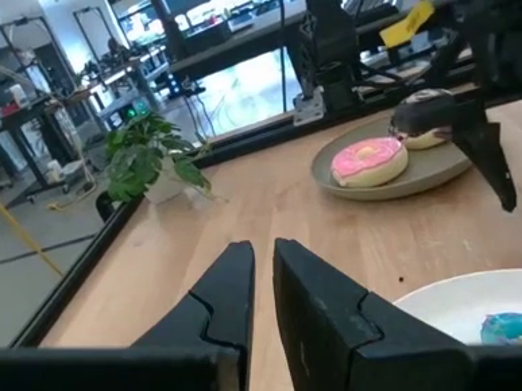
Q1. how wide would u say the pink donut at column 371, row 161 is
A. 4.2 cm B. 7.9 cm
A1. B

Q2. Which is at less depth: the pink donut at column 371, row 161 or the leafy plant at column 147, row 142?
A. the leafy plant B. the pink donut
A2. B

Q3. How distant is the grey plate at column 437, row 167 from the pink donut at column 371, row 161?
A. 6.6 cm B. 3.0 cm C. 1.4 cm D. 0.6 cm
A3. A

